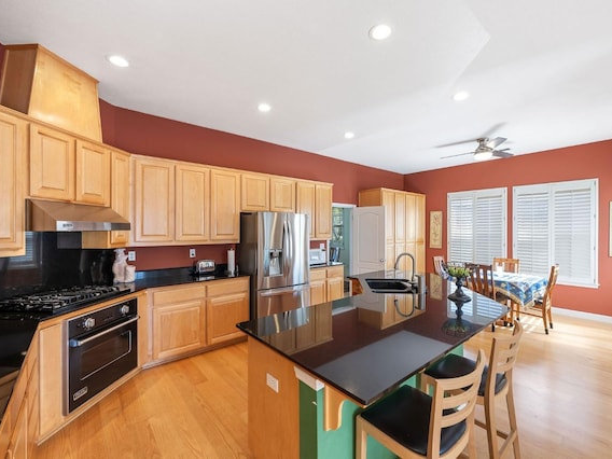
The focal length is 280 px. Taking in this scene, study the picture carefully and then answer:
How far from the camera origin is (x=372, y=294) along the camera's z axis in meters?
2.48

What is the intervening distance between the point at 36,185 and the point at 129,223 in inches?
31.6

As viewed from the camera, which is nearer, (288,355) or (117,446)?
(288,355)

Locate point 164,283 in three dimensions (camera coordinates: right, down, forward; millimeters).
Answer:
(-1534, 595, 3099)

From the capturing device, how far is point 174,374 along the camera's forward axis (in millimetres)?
2882

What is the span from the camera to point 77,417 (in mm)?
2260

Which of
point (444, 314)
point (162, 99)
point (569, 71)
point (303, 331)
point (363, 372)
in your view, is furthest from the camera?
point (162, 99)

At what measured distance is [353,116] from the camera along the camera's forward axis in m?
3.32

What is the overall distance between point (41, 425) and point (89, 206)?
1652 millimetres

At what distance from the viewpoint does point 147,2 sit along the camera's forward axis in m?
1.69

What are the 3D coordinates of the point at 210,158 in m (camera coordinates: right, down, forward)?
(-1.30, -0.97, 3.88)

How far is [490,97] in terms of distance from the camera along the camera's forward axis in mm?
2781

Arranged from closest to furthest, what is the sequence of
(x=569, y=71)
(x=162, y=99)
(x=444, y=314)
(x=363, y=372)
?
(x=363, y=372) < (x=444, y=314) < (x=569, y=71) < (x=162, y=99)

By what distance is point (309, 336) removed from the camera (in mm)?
1515

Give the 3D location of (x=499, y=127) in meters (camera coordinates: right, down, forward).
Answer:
(2.60, -1.37, 3.62)

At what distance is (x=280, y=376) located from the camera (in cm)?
149

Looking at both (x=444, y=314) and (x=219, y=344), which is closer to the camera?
(x=444, y=314)

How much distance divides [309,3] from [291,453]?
8.21ft

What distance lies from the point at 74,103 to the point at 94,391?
2.40m

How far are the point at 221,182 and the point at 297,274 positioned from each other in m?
1.58

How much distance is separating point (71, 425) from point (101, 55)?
9.36 ft

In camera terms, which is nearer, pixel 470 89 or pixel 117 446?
pixel 117 446

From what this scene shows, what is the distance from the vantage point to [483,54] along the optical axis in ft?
6.82
